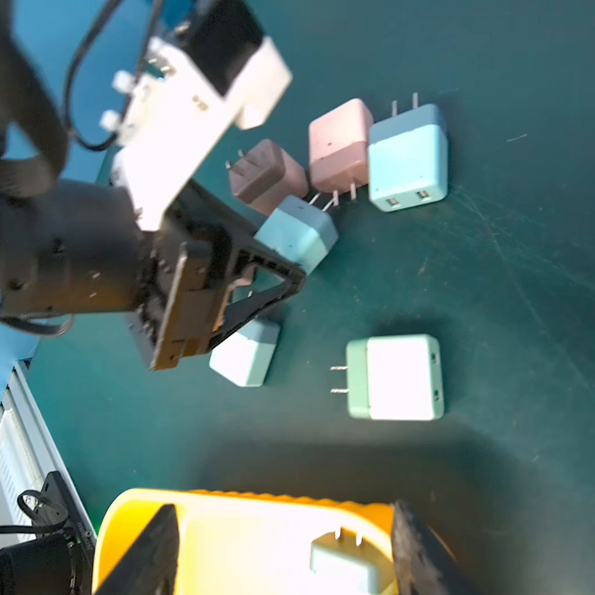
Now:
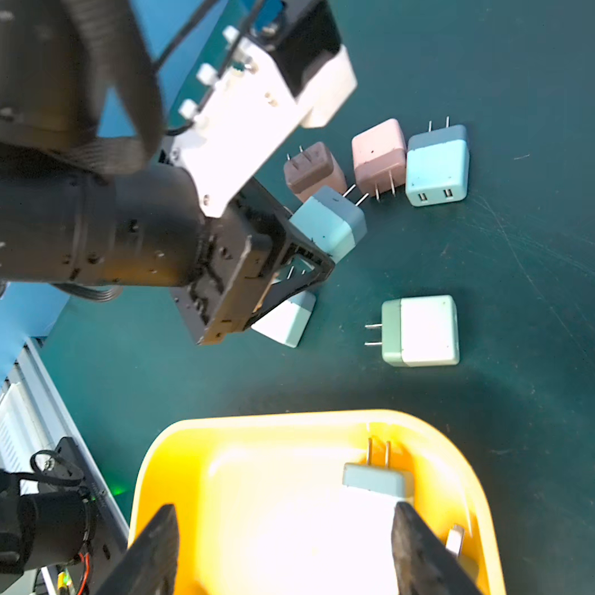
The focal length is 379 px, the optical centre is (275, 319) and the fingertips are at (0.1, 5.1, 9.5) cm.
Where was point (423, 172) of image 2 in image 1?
[388, 171]
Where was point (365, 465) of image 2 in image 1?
[333, 550]
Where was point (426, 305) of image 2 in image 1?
[398, 348]
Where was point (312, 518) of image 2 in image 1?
[286, 594]
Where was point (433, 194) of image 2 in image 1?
[404, 197]
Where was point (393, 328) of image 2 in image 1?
[359, 378]
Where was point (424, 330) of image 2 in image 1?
[396, 381]
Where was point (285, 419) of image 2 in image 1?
[239, 500]
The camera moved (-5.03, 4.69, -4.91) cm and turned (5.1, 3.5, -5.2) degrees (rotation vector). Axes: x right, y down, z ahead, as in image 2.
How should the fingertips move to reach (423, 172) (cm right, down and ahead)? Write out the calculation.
In image 1: (388, 171)
Lens distortion: small
Without the rotation = (388, 171) rotated by (-5.1, -3.5, 5.2) degrees = (371, 220)
Shift in x = 371 - 423 = -52 px
Pixels from centre = 371 - 275 = 96 px
Depth = (focal length · move right - pixels from centre · move ahead) / shift = (379 · (-5.03) - 96 · (-4.91)) / (-52) = (-1906.37 - (-471.36)) / (-52) = -1435.01 / (-52) = 27.6 cm
Right of the camera ≈ 10.8 cm
Down from the camera ≈ -10.0 cm
From the fingertips = (right, down, depth) - fingertips = (10.8, -10.0, 27.6) - (0.1, 5.1, 9.5) = (10.7, -15.1, 18.1) cm
If I closed now, would that point be between the fingertips? no
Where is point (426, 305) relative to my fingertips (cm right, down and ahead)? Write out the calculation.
In image 1: (398, 348)
Lens distortion: small
Without the rotation = (398, 348) rotated by (-5.1, -3.5, 5.2) degrees = (370, 391)
Shift in y = 391 - 305 = 86 px
Pixels from centre = 391 - 319 = 72 px
Depth = (focal length · move down - pixels from centre · move ahead) / shift = (379 · 4.69 - 72 · (-4.91)) / 86 = (1777.51 - (-353.52)) / 86 = 2131.03 / 86 = 24.8 cm
Right of the camera = (x - centre x) · depth / focal length = (426 - 275) · 24.8 / 379 = 9.9 cm
Down from the camera = (y - centre y) · depth / focal length = (305 - 319) · 24.8 / 379 = -0.9 cm
From the fingertips = (right, down, depth) - fingertips = (9.9, -0.9, 24.8) - (0.1, 5.1, 9.5) = (9.8, -6.0, 15.3) cm
If I closed now, would that point be between the fingertips? no
